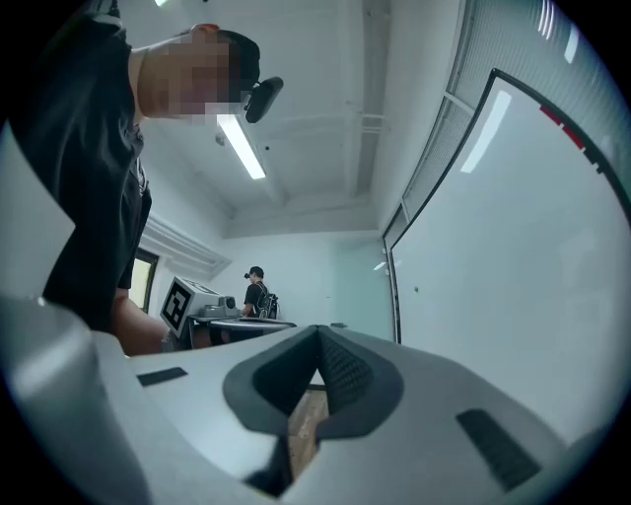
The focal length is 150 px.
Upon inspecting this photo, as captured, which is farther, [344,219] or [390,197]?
[344,219]

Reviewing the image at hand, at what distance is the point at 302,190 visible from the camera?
2.870 metres

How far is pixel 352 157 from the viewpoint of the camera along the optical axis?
77.40 inches

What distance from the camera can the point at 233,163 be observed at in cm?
205.4

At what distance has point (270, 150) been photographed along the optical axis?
2003 mm

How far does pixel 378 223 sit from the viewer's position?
2.478 m

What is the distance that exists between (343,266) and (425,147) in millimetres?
1800

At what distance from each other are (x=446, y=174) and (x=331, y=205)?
244.0 centimetres

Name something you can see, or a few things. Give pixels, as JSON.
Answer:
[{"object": "whiteboard", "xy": [512, 256]}]

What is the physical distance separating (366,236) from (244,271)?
222.1 centimetres

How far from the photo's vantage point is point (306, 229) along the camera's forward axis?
2.670 meters

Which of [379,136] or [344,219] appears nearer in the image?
[379,136]

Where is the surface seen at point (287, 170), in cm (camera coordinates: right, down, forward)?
(-52.5, -142.0, 238.2)

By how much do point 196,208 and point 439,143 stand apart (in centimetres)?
337.4

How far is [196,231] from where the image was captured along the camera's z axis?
2239mm

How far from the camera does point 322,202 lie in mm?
2828

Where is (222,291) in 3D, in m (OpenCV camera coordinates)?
(-1.786, 0.753, 2.465)

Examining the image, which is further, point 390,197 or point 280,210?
point 280,210
